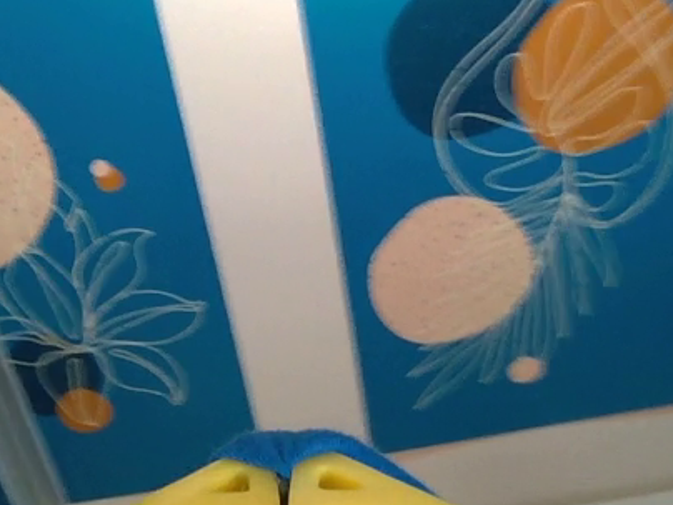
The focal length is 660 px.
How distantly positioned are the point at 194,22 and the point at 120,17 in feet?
0.210

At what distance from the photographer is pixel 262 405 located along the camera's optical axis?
742mm

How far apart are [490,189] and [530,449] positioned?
343 mm

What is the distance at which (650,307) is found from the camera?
74.5 cm

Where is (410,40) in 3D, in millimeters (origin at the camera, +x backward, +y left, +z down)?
(-593, -66, -191)

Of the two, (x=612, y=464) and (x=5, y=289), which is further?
(x=612, y=464)

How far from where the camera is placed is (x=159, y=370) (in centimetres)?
70.8

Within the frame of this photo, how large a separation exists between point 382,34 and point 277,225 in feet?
0.678

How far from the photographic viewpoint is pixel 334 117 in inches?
24.17

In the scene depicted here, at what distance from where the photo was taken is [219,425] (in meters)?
0.747

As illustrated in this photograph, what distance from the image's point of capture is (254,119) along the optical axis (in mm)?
605

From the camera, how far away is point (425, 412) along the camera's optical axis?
0.772m

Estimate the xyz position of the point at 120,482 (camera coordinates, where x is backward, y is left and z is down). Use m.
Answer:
(-0.766, 0.258, 0.275)

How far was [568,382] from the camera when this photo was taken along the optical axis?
776 mm

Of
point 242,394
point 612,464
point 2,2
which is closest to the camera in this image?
point 2,2

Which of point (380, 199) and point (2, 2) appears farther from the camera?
point (380, 199)

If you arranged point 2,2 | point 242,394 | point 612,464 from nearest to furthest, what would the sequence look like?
point 2,2 → point 242,394 → point 612,464

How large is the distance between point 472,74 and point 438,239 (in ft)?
0.544

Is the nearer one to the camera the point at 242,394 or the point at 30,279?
the point at 30,279

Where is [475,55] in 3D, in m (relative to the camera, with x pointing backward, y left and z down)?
(-0.606, -0.126, -0.180)

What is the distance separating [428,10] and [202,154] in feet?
0.797

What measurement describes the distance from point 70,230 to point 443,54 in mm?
395

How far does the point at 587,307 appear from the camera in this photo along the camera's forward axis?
0.735 meters
